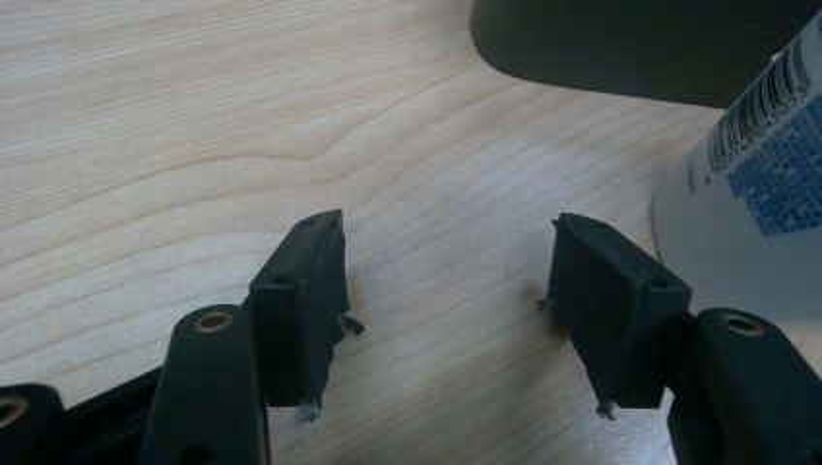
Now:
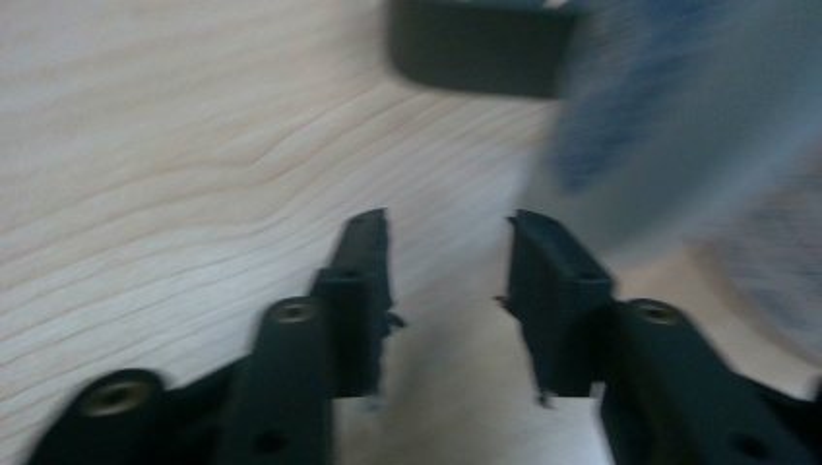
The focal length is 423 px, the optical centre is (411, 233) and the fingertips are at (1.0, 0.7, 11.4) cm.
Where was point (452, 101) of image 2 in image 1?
[557, 95]
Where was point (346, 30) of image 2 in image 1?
[427, 4]
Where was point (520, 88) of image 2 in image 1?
[632, 87]
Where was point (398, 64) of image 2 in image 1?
[480, 50]
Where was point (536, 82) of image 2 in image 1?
[650, 80]
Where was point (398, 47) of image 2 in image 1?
[479, 29]
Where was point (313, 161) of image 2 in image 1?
[392, 156]
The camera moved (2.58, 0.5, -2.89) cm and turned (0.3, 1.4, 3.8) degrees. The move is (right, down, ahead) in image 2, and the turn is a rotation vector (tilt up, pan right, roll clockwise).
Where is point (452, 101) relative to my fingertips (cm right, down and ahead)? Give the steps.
Same point in image 1: (557, 95)
Lens distortion: small
Without the rotation = (557, 95) rotated by (-0.3, -1.4, -3.8) degrees = (536, 90)
Parallax in x = 536 - 452 = 84 px
Pixels from centre = 536 - 411 = 125 px
Depth = (focal length * move right - pixels from centre * move ahead) / parallax = (423 * 2.58 - 125 * (-2.89)) / 84 = (1091.34 - (-361.25)) / 84 = 1452.59 / 84 = 17.3 cm
Right of the camera = (x - centre x) * depth / focal length = (452 - 411) * 17.3 / 423 = 1.7 cm
Down from the camera = (y - centre y) * depth / focal length = (101 - 233) * 17.3 / 423 = -5.4 cm
Offset = (right, down, depth) - fingertips = (1.7, -5.4, 17.3) - (1.0, 0.7, 11.4) = (0.7, -6.1, 5.9) cm
Would closing now pinch that exact spot? no
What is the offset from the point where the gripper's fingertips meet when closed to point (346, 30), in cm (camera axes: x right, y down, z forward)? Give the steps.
Same point in image 1: (427, 4)
Lens distortion: small
Without the rotation = (427, 4) rotated by (-0.3, -1.4, -3.8) degrees = (402, 7)
Parallax in x = 402 - 346 = 56 px
Pixels from centre = 402 - 411 = -9 px
Depth = (focal length * move right - pixels from centre * move ahead) / parallax = (423 * 2.58 - (-9) * (-2.89)) / 56 = (1091.34 - 26.01) / 56 = 1065.33 / 56 = 19.0 cm
Right of the camera = (x - centre x) * depth / focal length = (346 - 411) * 19.0 / 423 = -2.9 cm
Down from the camera = (y - centre y) * depth / focal length = (30 - 233) * 19.0 / 423 = -9.1 cm
Offset = (right, down, depth) - fingertips = (-2.9, -9.1, 19.0) - (1.0, 0.7, 11.4) = (-3.9, -9.8, 7.6) cm
Would closing now pinch that exact spot? no
